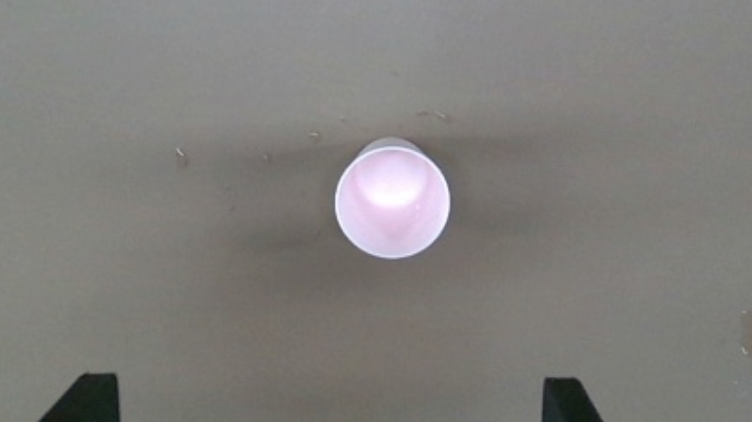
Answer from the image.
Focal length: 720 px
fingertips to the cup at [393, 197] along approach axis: 39.2 cm
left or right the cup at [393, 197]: right
